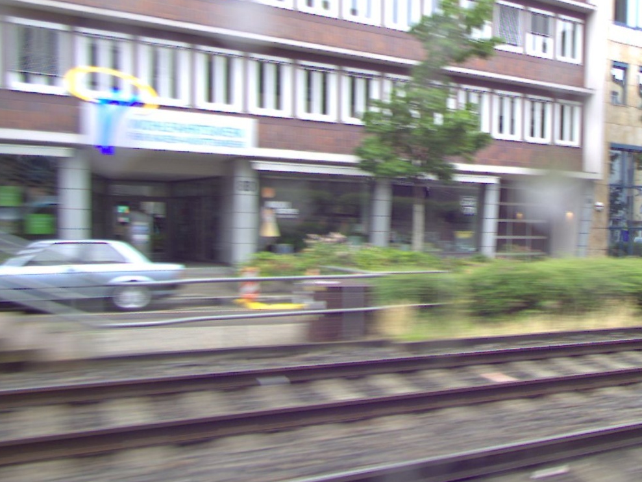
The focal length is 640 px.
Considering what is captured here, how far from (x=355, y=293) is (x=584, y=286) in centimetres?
441

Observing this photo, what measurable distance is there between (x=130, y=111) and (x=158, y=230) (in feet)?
37.7

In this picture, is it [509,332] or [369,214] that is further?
[369,214]

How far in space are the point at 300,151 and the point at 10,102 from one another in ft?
24.5

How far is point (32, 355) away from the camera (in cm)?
709

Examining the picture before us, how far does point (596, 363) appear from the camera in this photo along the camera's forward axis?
654 cm

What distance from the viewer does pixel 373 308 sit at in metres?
9.26

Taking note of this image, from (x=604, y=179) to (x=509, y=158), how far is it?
17.0ft

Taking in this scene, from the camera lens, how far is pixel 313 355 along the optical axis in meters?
7.74

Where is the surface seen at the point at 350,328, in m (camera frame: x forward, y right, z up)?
(8.44, 0.40, -1.10)

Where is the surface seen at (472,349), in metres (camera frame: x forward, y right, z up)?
(7.69, 1.88, -1.28)

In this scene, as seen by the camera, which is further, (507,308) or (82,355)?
(507,308)

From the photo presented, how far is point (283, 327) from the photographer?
363 inches

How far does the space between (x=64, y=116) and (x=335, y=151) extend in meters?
7.36

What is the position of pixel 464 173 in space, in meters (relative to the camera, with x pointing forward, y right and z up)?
(22.11, 5.06, 2.32)

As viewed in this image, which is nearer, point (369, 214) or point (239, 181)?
point (239, 181)

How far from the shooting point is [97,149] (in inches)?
797

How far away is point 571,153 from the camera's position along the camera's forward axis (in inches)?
972

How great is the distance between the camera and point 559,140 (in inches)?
961

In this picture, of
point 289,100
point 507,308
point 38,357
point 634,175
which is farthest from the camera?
point 634,175

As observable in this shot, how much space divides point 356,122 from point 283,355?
48.1 ft

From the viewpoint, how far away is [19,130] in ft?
56.7

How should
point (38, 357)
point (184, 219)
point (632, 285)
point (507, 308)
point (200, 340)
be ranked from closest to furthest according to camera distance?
1. point (38, 357)
2. point (200, 340)
3. point (507, 308)
4. point (632, 285)
5. point (184, 219)
